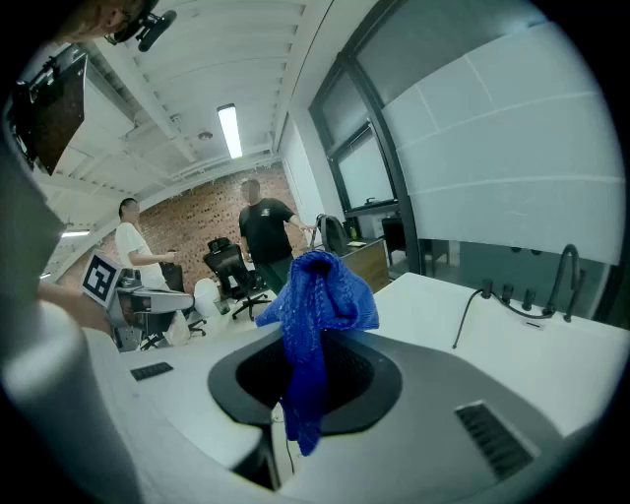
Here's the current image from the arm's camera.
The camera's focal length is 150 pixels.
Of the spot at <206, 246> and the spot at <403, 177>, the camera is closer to the spot at <403, 177>.
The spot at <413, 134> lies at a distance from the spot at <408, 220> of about 696 mm.
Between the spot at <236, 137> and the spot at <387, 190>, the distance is 2125 mm.
